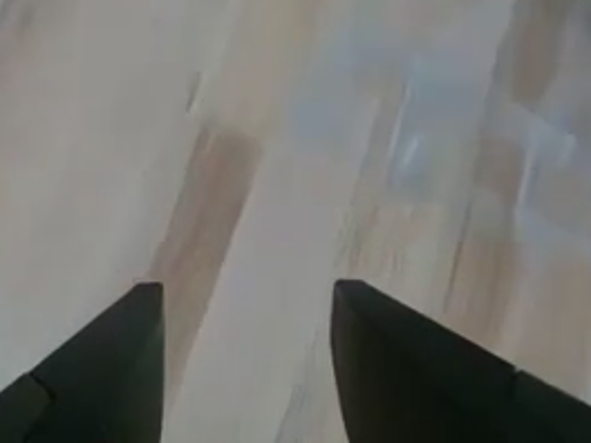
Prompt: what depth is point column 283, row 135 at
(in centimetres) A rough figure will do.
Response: It's 33 cm away.

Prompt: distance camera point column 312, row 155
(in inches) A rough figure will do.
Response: Roughly 13 in.

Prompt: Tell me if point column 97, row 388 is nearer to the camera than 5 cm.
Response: nope

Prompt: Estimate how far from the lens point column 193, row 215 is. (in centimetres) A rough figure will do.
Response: Roughly 30 cm from the viewpoint.

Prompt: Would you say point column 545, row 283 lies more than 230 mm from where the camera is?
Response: yep

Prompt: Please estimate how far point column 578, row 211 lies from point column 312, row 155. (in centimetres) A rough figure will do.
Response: That's roughly 14 cm.

